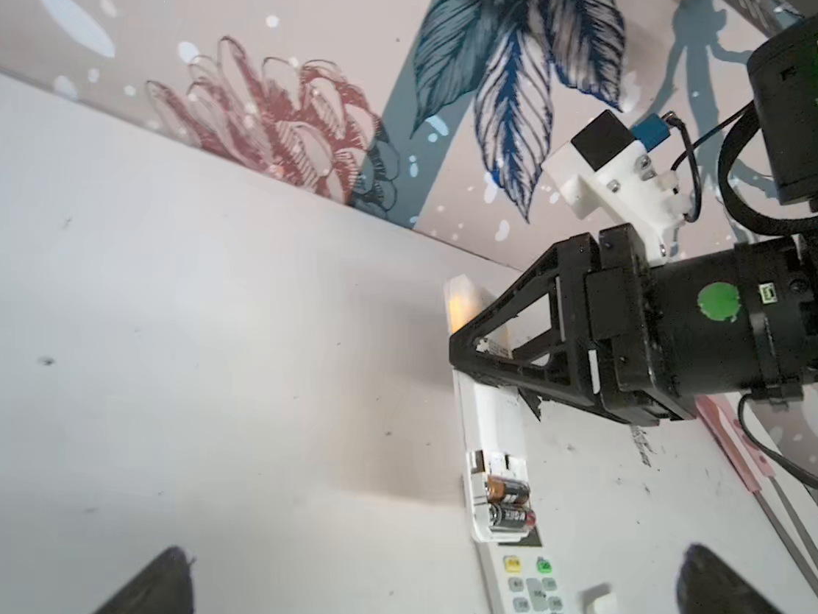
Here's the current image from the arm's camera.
Checking: how far is the battery at (505,517) from my camera right now (inches)? Just the number.
Answer: 9.1
Figure out whether the battery at (505,517) lies left or right of the hand.
Answer: right
